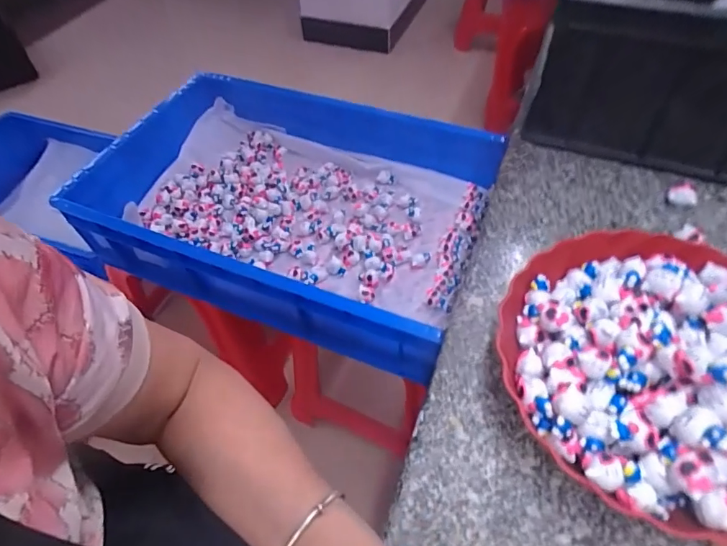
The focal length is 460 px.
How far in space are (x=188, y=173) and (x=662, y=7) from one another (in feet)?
2.524

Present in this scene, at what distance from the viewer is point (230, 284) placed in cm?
65.5

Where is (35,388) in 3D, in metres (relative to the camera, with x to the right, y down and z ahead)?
(-0.143, 0.050, 0.200)

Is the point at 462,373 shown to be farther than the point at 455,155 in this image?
No

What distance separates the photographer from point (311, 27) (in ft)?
8.198

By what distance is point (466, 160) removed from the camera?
82.3cm

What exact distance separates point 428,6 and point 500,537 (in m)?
2.080

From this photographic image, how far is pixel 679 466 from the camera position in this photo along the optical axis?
279mm

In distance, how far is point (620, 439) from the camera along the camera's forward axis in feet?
0.988

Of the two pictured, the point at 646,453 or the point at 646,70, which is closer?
the point at 646,453

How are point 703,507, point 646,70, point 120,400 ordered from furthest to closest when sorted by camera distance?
point 646,70
point 703,507
point 120,400

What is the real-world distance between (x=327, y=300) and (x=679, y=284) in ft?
1.179

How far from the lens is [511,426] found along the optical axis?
0.358 m

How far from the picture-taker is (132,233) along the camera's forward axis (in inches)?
26.06

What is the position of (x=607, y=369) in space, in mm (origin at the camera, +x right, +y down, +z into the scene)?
(172, 68, 324)

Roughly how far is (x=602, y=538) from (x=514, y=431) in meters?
0.085

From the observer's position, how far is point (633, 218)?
1.588 ft

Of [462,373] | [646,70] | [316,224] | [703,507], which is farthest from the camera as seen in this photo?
[316,224]

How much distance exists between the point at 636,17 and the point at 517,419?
37.7cm

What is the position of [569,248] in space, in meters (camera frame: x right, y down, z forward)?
(0.182, -0.022, 0.406)

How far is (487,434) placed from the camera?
13.99 inches

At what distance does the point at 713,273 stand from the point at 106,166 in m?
0.948
